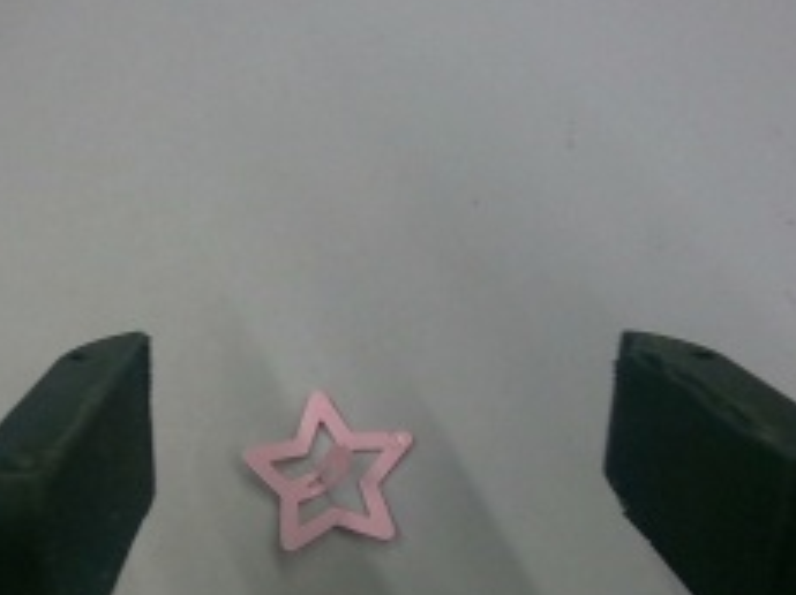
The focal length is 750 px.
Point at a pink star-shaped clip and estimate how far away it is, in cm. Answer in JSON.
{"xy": [306, 486], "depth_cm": 13.5}
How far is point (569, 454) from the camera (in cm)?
13.5
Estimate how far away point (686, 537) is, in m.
0.086
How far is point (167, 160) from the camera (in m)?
0.165
